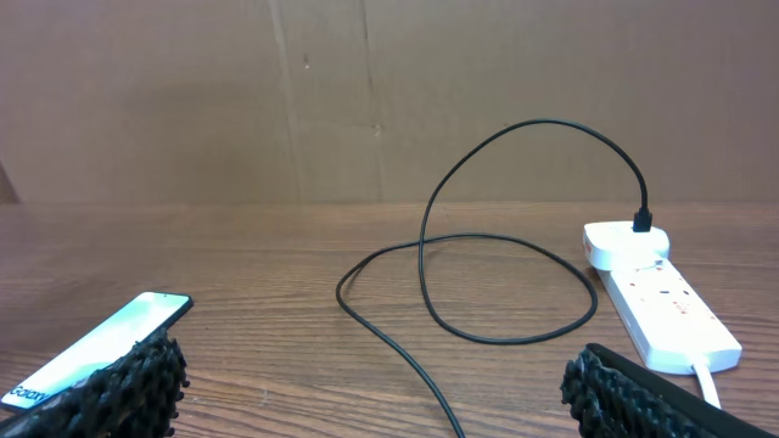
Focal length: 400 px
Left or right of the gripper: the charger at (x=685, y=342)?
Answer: right
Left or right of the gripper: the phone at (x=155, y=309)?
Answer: left
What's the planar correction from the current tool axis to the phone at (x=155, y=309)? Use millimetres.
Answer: 255 millimetres left, 200 millimetres down
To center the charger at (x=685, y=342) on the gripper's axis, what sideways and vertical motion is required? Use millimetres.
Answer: 225 millimetres right, 138 millimetres down
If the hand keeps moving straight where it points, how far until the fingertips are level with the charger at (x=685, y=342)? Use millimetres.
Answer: 159 millimetres
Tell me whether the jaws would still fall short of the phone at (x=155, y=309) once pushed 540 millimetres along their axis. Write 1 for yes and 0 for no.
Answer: 0
